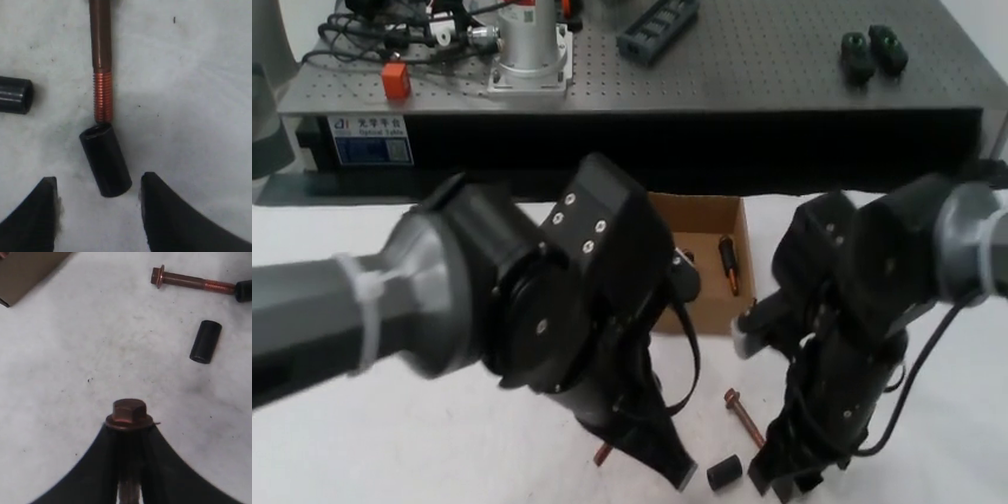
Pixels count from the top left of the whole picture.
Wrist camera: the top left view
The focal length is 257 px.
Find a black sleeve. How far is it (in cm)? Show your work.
Location: (106, 159)
Opposite edges: (93, 126), (119, 195)
Apparent span = sqrt((119 - 93)**2 + (195 - 126)**2) = 74 px
Physical span ~ 3.9 cm
Distance from the camera = focal length * physical span / apparent span = 257 * 3.9 / 74 = 13.5 cm
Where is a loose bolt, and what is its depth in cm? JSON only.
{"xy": [100, 63], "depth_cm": 12.7}
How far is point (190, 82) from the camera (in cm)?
13.7
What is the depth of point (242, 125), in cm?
14.2
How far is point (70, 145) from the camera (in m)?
0.146
